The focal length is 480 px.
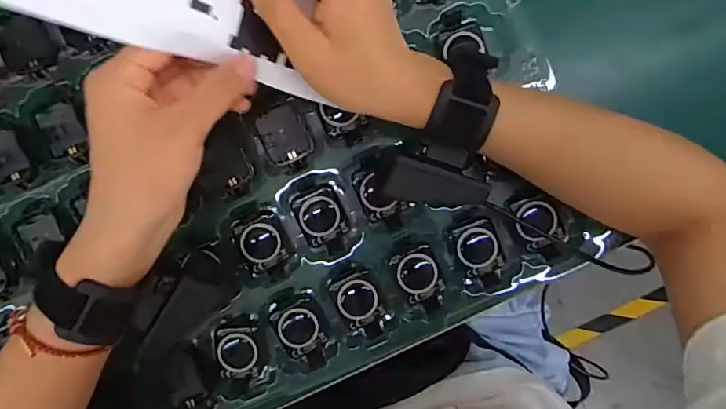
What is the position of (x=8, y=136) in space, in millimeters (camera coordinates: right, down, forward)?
(-246, -47, 325)

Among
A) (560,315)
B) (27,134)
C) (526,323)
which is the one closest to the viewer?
(27,134)

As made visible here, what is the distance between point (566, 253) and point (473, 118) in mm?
130

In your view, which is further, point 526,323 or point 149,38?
point 526,323

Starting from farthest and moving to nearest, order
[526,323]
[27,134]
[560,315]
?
[560,315], [526,323], [27,134]

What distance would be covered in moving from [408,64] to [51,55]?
0.250 m

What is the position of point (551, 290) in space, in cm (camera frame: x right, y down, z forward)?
(42.6, 19.5, 109.5)

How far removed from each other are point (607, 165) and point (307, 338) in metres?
0.227

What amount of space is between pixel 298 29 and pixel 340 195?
0.134m

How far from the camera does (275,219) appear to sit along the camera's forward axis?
33.7 centimetres

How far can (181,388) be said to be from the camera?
0.336m

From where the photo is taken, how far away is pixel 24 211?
328 millimetres

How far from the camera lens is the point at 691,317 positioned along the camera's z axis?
278 millimetres

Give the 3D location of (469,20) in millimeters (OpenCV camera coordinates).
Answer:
(75, -130, 339)

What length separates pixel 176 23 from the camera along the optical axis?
234mm

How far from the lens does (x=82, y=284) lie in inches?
9.20

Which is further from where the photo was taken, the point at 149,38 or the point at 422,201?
the point at 422,201

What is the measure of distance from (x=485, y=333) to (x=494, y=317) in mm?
21

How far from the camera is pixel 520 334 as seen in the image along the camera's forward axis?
19.69 inches

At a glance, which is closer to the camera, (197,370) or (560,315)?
(197,370)

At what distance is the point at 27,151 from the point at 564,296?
3.413ft

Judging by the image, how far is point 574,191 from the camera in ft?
1.017

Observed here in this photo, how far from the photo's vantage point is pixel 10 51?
322 millimetres
